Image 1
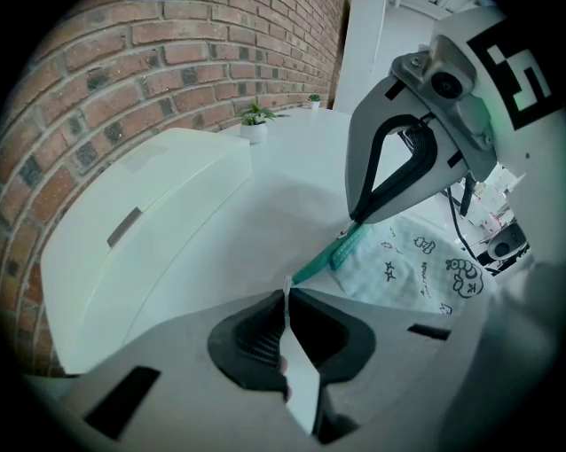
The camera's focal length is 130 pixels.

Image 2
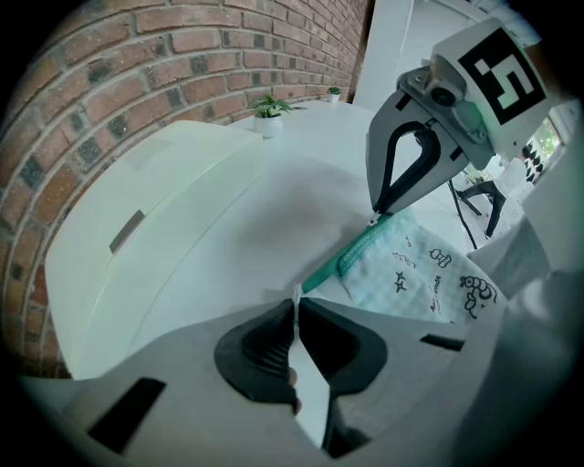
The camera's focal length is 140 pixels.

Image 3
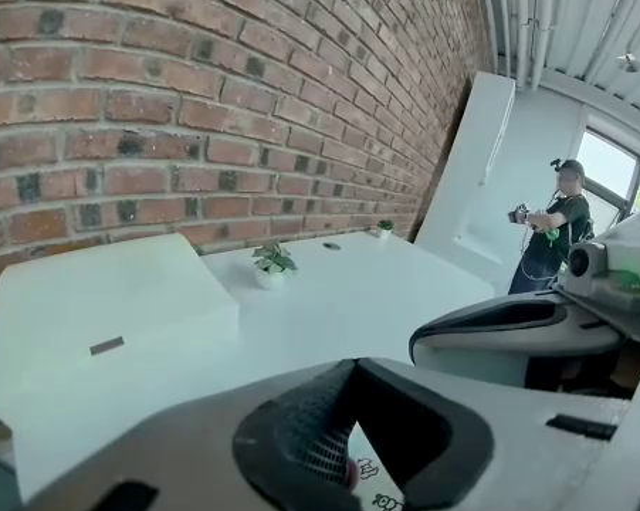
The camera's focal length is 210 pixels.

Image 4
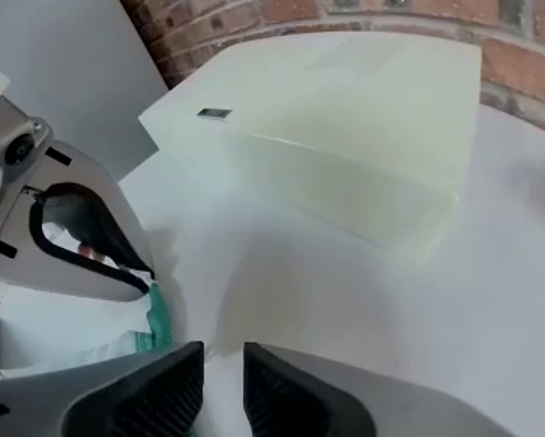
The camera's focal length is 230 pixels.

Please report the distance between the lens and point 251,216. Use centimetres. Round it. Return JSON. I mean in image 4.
{"result_cm": 17}

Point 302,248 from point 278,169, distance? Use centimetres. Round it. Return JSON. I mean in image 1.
{"result_cm": 14}

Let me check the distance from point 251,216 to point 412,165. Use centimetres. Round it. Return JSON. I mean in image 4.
{"result_cm": 11}

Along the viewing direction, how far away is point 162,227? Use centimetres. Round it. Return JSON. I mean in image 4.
{"result_cm": 19}

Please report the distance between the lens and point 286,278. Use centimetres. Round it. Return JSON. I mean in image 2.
{"result_cm": 12}

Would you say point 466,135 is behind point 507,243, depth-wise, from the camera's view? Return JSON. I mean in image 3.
{"result": false}

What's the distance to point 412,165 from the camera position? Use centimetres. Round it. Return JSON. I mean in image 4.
{"result_cm": 9}

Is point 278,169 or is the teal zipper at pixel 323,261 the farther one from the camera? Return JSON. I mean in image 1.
{"result": "point 278,169"}

